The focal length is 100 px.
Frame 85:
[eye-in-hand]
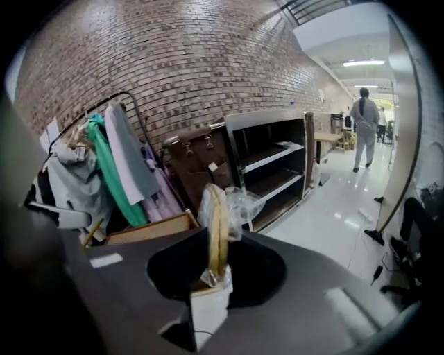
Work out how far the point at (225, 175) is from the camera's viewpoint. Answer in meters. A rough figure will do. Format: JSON {"answer_m": 0.54}
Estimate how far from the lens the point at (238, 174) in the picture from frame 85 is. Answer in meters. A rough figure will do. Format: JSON {"answer_m": 0.58}
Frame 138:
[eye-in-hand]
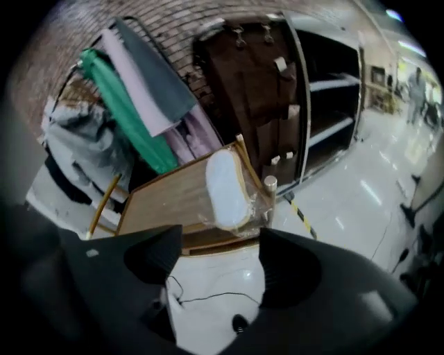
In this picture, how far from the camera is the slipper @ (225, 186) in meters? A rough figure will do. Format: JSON {"answer_m": 0.24}
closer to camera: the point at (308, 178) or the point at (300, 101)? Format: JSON {"answer": "point at (300, 101)"}
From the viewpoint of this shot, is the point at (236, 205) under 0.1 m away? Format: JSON {"answer": false}
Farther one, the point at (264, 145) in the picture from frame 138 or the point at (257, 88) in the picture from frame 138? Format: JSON {"answer": "point at (264, 145) in the picture from frame 138"}
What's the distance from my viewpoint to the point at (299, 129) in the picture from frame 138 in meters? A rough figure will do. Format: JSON {"answer_m": 0.40}
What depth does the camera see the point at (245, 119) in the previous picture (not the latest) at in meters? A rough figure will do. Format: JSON {"answer_m": 0.50}
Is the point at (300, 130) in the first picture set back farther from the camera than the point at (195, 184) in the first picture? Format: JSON {"answer": true}
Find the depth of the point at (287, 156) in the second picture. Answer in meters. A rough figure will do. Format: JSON {"answer_m": 0.46}
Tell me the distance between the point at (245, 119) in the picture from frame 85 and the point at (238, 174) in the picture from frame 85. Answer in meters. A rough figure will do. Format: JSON {"answer_m": 0.30}
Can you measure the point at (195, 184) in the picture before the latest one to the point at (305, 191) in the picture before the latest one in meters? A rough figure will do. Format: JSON {"answer_m": 1.27}
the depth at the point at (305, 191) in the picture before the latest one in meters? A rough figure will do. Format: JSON {"answer_m": 1.07}
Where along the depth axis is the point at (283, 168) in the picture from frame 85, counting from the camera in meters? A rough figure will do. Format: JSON {"answer_m": 1.12}
